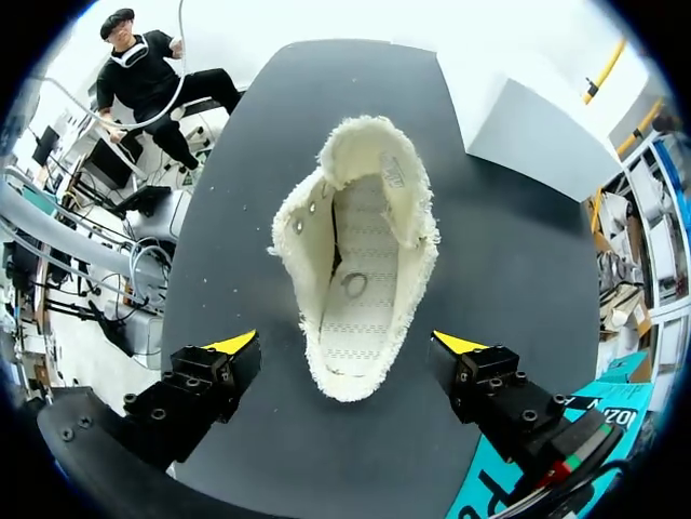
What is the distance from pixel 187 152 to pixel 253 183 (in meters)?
1.158

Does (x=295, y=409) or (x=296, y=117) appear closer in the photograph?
(x=295, y=409)

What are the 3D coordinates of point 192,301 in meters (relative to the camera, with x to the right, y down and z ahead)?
(-0.174, 0.050, 0.211)

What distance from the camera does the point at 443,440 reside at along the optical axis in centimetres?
16.7

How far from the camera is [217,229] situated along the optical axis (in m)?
0.235

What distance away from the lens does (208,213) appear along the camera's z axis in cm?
24.1

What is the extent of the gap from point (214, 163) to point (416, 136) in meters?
0.285

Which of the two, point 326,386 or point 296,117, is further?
point 296,117

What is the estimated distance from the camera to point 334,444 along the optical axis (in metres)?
0.170

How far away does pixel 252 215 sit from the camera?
0.238m

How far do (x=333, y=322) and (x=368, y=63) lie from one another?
481 mm

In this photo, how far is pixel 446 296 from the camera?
21.3 cm

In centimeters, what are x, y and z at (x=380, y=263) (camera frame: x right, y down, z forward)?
(3.2, 0.6, 21.4)

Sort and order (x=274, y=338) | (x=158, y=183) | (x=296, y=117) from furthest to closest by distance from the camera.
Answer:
1. (x=158, y=183)
2. (x=296, y=117)
3. (x=274, y=338)

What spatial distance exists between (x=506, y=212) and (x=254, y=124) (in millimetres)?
380

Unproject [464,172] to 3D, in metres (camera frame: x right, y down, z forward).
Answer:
(0.155, -0.111, 0.257)

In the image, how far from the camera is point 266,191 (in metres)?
0.247

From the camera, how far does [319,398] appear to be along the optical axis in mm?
186

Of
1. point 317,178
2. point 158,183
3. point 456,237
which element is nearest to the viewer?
point 317,178

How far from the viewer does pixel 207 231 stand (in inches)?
9.22

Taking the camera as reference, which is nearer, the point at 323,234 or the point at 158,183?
the point at 323,234

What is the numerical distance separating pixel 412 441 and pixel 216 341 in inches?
9.08

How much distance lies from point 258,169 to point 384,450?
0.354 m
